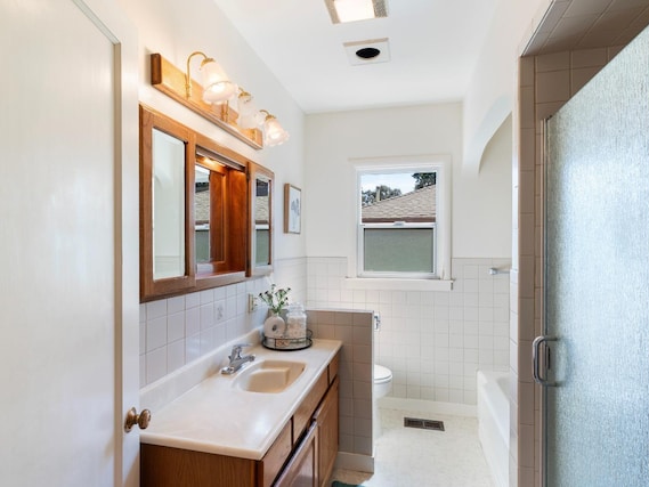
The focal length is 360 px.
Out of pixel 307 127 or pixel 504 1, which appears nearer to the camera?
pixel 504 1

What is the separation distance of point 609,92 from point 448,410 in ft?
8.76

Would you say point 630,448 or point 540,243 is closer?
point 630,448

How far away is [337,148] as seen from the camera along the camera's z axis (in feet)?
10.4

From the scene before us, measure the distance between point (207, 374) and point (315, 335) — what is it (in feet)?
2.55

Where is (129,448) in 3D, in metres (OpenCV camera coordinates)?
(-0.54, 0.57, 1.00)

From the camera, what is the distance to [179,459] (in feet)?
3.68

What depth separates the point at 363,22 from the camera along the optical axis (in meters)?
1.91

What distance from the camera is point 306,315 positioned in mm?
2243

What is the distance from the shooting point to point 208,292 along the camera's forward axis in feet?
5.59

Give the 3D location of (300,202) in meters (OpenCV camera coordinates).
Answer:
(-0.20, -0.35, 3.04)

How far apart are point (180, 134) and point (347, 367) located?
62.1 inches

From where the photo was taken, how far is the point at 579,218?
1085 millimetres

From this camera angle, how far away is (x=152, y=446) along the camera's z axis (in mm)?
1135

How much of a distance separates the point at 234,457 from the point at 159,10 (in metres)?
1.60

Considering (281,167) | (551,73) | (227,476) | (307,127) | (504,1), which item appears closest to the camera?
(227,476)

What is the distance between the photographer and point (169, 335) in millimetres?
1432

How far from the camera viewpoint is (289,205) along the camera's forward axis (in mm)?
2726

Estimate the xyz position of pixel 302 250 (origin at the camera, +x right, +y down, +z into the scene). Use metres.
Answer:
(-0.19, 0.06, 3.13)

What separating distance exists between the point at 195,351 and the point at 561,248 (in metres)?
1.50

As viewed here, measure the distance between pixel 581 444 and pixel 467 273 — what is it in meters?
1.93

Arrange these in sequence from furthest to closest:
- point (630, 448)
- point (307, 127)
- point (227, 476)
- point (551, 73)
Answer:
point (307, 127) > point (551, 73) > point (227, 476) > point (630, 448)

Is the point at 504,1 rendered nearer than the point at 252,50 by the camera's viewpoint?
Yes
